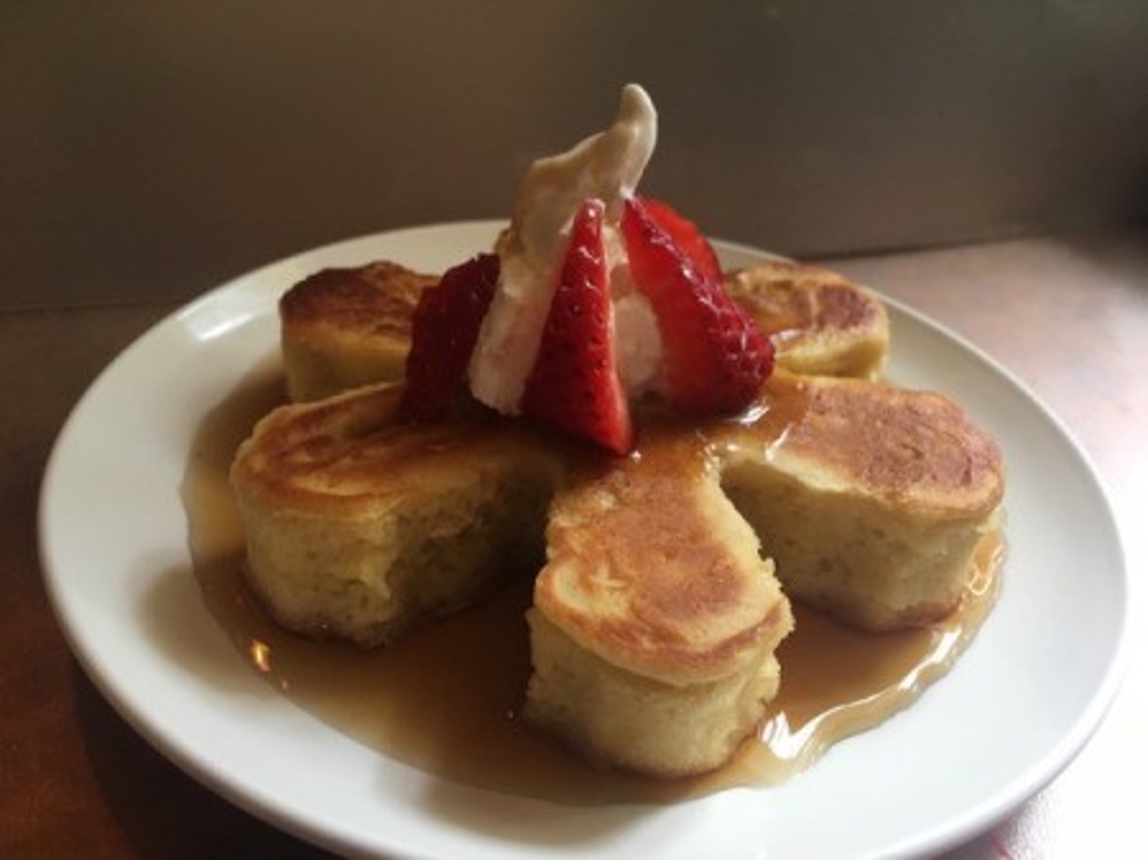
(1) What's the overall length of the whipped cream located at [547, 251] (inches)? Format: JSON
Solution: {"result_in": 2.6}
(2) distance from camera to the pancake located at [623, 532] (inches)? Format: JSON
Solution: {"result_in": 14.1}
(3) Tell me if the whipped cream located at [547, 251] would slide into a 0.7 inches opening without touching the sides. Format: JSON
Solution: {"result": false}
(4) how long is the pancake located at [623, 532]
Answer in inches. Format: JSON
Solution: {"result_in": 5.6}
